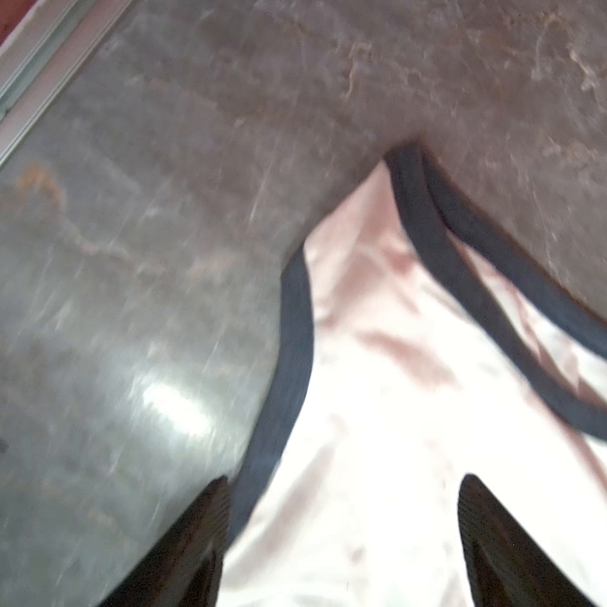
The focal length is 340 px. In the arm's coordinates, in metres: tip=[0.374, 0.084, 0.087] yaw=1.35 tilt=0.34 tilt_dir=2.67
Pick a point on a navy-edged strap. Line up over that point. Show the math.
Navy-edged strap: pixel (295, 357)
Going straight down, the gripper lands at: (326, 389)
Error right in the image ≈ -0.015 m
Error up in the image ≈ 0.016 m
Image right, in the arm's axes = (cos(yaw), sin(yaw)) = (cos(1.35), sin(1.35)) = (0.219, 0.976)
Image up, in the arm's axes = (-sin(yaw), cos(yaw)) = (-0.976, 0.219)
Move = error right · image right + error up · image up = -0.015 · (0.219, 0.976) + 0.016 · (-0.976, 0.219) = (-0.019, -0.011) m
New position = tip + move = (0.374, 0.084) + (-0.019, -0.011) = (0.355, 0.073) m
Distance to move = √((-0.019)² + (-0.011)²) = 0.022 m
Lined up already (within 0.02 m)? 0.022 ≥ 0.02, so no
